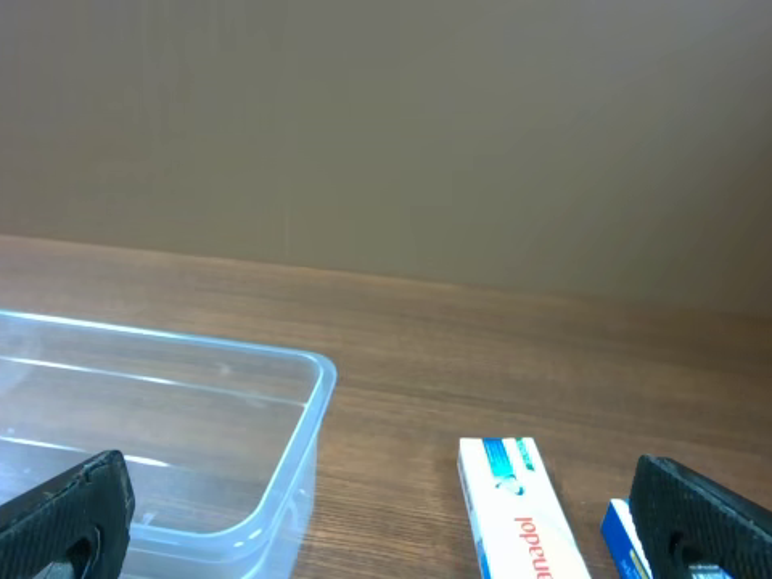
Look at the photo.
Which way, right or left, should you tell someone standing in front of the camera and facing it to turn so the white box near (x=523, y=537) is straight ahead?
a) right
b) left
b) left

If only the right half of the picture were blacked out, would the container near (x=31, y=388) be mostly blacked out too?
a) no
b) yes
a) no

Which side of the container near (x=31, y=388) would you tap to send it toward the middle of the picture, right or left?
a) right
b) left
b) left

